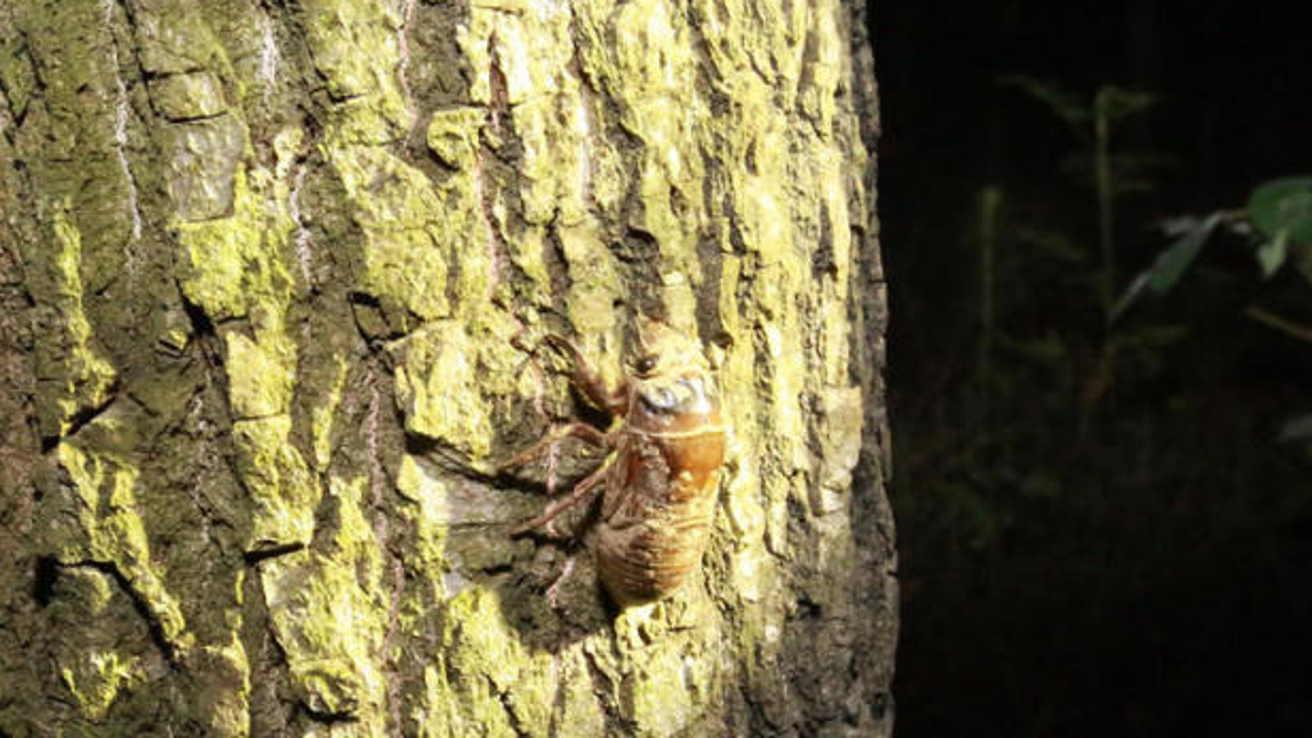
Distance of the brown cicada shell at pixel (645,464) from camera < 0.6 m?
yes
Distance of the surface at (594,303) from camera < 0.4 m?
yes
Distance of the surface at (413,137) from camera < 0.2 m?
no
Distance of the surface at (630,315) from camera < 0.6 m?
yes
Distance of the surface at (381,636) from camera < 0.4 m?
yes
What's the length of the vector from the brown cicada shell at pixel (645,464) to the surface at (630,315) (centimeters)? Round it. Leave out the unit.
2
